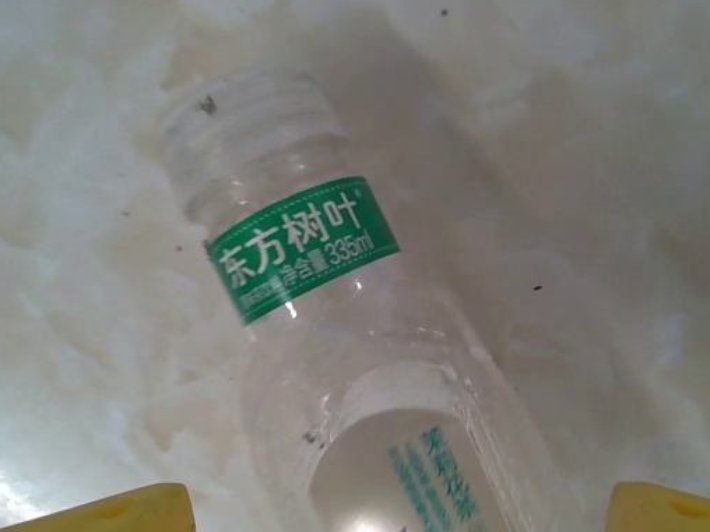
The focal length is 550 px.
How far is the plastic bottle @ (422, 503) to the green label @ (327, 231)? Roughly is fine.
6 cm
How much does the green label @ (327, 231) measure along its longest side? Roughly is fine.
4 cm
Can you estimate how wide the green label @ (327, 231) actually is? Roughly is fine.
2 cm
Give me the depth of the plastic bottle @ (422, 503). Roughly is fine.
10 cm
